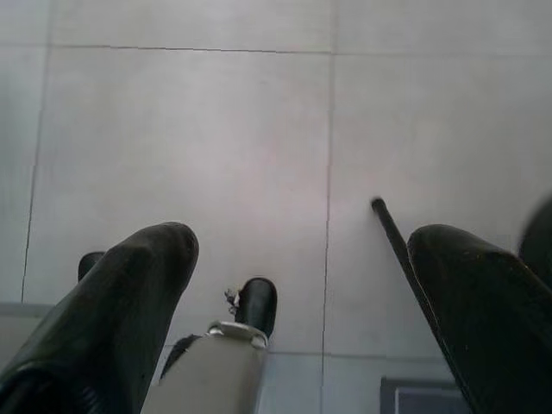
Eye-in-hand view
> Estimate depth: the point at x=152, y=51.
The point at x=152, y=51 sits 677 mm from the camera.
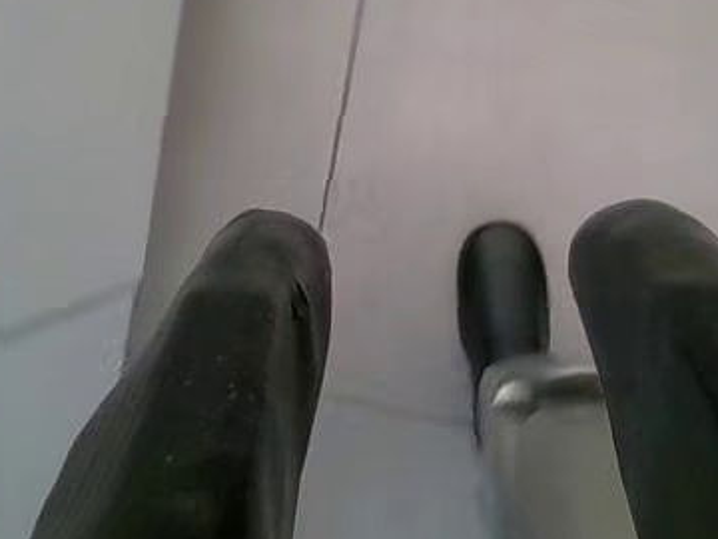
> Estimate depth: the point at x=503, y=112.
The point at x=503, y=112 sits 630 mm from the camera.
